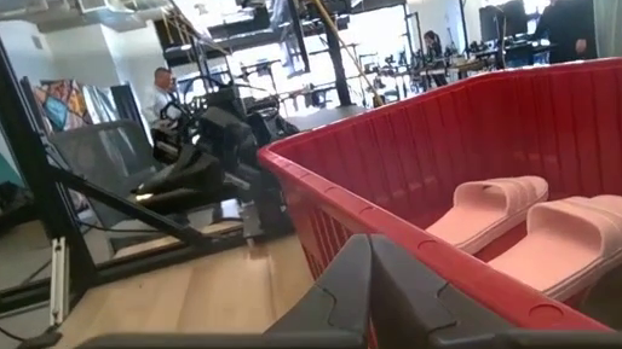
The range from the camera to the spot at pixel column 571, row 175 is 615mm.
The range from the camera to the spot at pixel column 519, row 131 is 684mm.
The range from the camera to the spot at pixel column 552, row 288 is 380mm.
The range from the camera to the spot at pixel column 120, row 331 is 570mm.
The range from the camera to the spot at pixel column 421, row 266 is 81mm.
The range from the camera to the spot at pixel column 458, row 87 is 665mm.
